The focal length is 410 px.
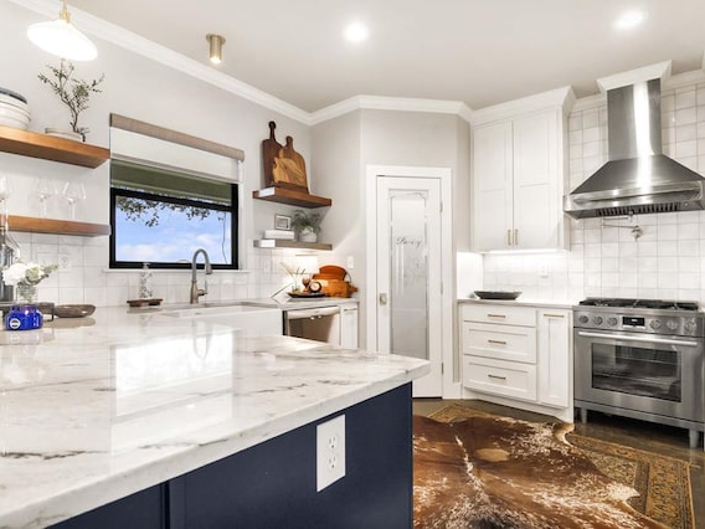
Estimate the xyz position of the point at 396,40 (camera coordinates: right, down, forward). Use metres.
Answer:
(0.31, -1.58, 2.90)

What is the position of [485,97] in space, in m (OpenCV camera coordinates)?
(1.22, -1.53, 3.78)

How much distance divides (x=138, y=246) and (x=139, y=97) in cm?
105

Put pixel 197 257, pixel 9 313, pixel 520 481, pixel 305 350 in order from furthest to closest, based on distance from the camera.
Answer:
pixel 197 257, pixel 520 481, pixel 9 313, pixel 305 350

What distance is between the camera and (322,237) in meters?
4.10

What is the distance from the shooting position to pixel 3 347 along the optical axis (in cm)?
115

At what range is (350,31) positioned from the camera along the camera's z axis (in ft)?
9.16

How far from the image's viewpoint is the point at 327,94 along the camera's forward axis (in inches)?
147

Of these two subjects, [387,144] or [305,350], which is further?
[387,144]

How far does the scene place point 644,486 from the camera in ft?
7.32

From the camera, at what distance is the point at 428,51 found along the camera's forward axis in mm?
3044

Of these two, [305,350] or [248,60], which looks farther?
[248,60]

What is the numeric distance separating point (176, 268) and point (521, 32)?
2.99m

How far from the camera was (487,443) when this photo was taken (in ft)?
9.05

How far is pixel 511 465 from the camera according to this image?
2448mm

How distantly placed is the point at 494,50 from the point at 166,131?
247 centimetres

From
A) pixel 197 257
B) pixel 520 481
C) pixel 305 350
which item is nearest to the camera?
pixel 305 350

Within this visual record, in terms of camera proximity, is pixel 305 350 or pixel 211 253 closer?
pixel 305 350

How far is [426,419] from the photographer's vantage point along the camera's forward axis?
3.25m

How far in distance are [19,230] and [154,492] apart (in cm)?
231

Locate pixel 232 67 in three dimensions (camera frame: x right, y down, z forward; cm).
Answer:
(-95, -156, 323)

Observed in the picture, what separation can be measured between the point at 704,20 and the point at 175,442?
3708mm

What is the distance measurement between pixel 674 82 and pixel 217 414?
428cm
